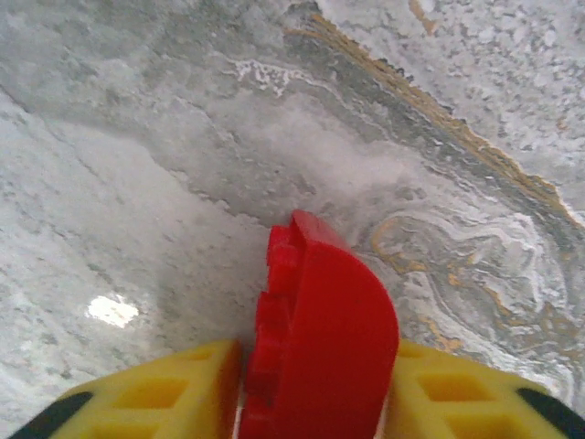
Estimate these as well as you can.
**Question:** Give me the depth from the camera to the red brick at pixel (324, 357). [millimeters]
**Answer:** approximately 64 millimeters

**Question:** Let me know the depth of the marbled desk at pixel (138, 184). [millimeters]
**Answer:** approximately 82 millimeters

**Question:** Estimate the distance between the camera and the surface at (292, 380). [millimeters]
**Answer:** approximately 64 millimeters

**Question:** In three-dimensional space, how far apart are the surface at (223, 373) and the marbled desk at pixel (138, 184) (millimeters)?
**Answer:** approximately 46 millimeters

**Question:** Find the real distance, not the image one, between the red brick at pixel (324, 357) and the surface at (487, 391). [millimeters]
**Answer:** approximately 29 millimeters

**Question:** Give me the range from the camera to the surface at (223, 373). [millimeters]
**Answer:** approximately 76 millimeters

